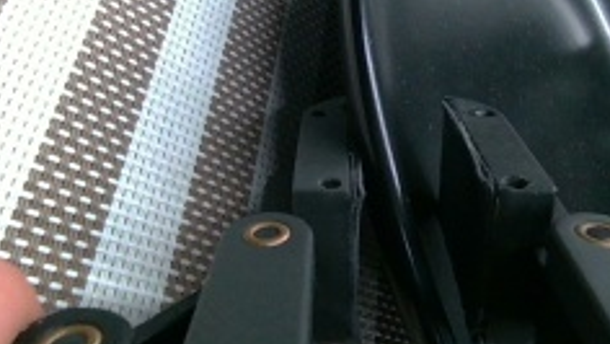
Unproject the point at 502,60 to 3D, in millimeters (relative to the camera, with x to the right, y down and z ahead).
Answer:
(62, -35, 169)

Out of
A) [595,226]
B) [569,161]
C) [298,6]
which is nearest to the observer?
[595,226]

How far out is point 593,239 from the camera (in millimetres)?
64

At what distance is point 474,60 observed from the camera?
158mm

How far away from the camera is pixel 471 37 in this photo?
0.160 m

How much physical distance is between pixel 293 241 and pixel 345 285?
0.010m

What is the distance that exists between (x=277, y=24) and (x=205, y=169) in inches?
1.46

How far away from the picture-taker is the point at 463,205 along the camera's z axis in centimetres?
8.2

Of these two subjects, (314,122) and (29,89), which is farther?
(314,122)

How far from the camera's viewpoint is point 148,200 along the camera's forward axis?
86mm

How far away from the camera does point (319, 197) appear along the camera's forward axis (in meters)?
0.072

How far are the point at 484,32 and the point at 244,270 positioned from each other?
130mm

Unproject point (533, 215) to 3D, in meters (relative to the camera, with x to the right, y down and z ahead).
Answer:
(0.029, 0.006, 0.071)

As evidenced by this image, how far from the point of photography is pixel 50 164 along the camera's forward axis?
0.077 meters

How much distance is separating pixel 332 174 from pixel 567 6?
0.566ft

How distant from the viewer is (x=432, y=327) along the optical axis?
7.3cm

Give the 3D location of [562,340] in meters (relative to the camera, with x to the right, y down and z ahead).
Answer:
(0.031, 0.020, 0.068)

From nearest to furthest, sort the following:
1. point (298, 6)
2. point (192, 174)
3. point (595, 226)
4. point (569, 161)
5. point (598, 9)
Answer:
point (595, 226), point (192, 174), point (298, 6), point (569, 161), point (598, 9)

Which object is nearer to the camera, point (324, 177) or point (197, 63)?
point (324, 177)

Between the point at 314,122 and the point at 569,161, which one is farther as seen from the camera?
the point at 569,161

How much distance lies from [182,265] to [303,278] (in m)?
0.031

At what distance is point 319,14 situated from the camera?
0.122m

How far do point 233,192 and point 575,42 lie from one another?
6.53 inches
